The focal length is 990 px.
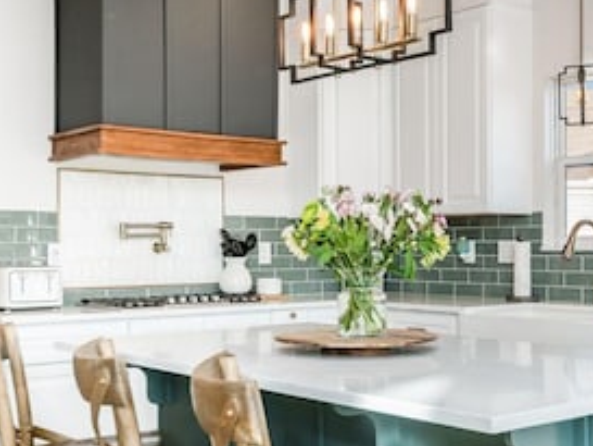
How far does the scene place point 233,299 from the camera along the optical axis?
5.40 m

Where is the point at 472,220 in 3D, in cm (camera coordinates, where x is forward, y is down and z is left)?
(564, -1, -102)

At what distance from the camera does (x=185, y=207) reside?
5.58 m

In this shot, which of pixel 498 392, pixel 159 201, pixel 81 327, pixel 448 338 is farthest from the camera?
pixel 159 201

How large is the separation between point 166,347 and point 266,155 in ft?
7.65

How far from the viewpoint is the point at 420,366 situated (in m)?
2.42

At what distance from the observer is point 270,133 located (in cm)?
530

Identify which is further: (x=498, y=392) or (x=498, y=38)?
(x=498, y=38)

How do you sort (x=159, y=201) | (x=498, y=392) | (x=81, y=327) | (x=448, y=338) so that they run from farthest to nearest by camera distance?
(x=159, y=201) > (x=81, y=327) > (x=448, y=338) > (x=498, y=392)

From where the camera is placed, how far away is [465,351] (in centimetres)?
274

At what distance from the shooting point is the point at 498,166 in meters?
5.10

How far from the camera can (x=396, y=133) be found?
568 cm

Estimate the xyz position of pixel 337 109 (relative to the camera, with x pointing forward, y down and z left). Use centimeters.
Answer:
(579, -66, -25)

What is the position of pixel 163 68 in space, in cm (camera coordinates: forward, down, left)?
(491, -74, 63)

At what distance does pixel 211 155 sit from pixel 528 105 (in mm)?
1705

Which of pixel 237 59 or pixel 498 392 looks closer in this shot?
pixel 498 392

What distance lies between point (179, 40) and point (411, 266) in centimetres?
258

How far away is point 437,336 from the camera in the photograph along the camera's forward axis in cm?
300

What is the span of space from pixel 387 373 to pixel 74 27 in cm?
318

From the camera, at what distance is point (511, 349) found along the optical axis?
2.79 metres

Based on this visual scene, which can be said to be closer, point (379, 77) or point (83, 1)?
point (83, 1)

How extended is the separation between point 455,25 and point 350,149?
97cm

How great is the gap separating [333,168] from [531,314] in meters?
1.77
